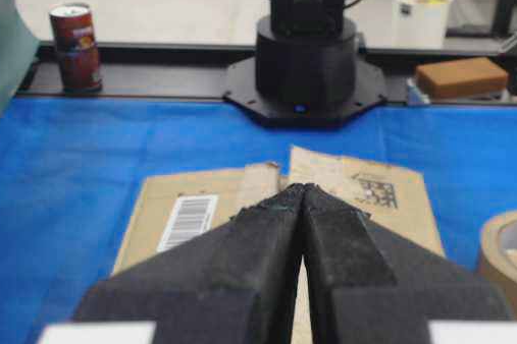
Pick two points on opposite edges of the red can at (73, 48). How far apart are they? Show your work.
Real span ≈ 5.1 cm
Edge pixels: (56, 52), (97, 45)
Span in pixels = √((97 - 56)² + (52 - 45)²) = 42 px
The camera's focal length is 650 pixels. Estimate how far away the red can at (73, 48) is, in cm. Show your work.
Depth = focal length × real span / span in pixels = 650 × 5.1 / 42 = 78.9 cm
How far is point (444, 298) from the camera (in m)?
0.07
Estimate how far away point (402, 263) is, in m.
0.09
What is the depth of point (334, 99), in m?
0.76
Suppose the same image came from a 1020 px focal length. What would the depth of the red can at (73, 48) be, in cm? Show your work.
Depth = focal length × real span / span in pixels = 1020 × 5.1 / 42 = 123.9 cm
